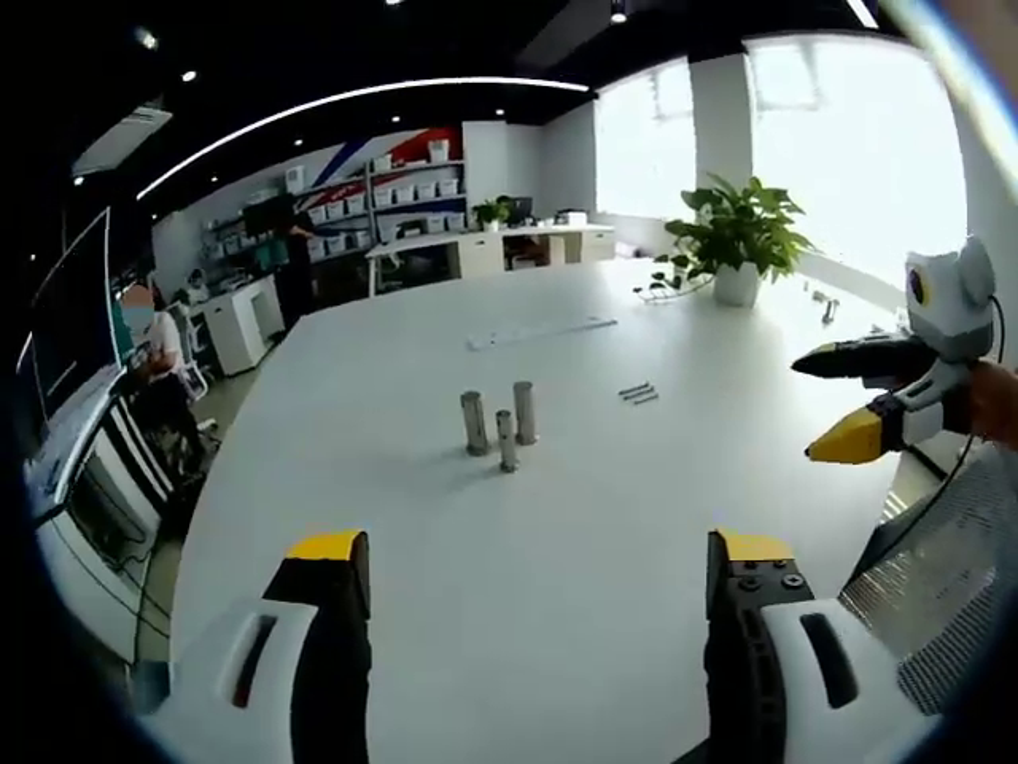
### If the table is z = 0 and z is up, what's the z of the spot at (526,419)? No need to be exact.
It's 3 cm up.

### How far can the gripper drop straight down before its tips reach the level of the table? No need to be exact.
I'd estimate 12 cm.

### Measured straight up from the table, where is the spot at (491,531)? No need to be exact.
It's 0 cm up.

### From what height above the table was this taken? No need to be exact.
The camera is at 23 cm.

